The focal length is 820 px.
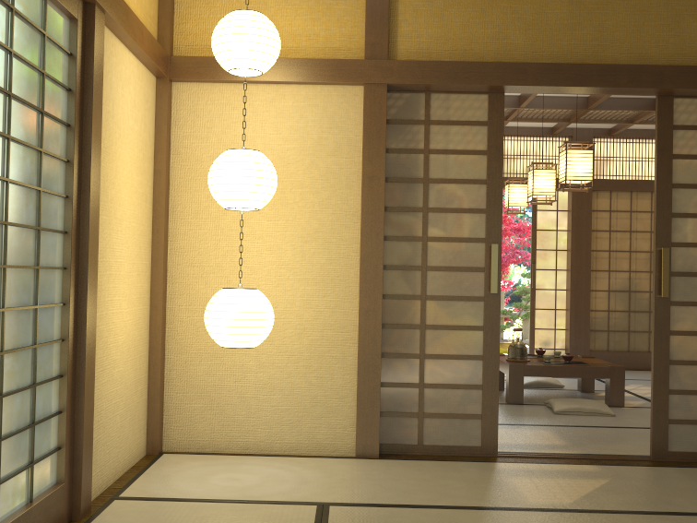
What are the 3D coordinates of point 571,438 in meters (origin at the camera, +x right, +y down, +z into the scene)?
(1.52, 1.21, 5.58)

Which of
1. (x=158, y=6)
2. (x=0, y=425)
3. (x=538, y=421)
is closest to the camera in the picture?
(x=0, y=425)

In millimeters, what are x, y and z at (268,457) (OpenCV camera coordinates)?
(-465, 1144, 4752)

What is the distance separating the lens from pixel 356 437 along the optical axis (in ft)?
15.9

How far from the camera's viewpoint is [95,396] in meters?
3.81

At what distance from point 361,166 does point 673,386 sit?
2333 millimetres

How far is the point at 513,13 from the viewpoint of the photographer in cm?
495

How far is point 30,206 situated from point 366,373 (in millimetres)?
2385

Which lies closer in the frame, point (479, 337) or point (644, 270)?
point (479, 337)

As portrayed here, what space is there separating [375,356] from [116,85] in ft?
6.92

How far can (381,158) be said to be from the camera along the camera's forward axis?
4879mm

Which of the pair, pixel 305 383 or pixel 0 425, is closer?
pixel 0 425

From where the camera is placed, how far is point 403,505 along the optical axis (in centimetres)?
382

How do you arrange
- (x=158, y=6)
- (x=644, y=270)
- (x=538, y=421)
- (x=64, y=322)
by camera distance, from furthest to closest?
(x=644, y=270)
(x=538, y=421)
(x=158, y=6)
(x=64, y=322)

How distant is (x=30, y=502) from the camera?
3091mm

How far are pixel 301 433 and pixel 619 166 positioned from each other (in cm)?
689

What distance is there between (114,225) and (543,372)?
4313 mm

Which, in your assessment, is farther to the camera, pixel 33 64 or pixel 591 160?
pixel 591 160

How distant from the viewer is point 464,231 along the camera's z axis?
16.6 feet

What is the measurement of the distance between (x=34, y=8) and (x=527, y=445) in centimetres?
388

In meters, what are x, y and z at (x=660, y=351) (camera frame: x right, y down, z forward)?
(1.91, 0.55, 5.02)

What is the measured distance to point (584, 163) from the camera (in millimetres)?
6415

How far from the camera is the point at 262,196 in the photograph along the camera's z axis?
415 centimetres
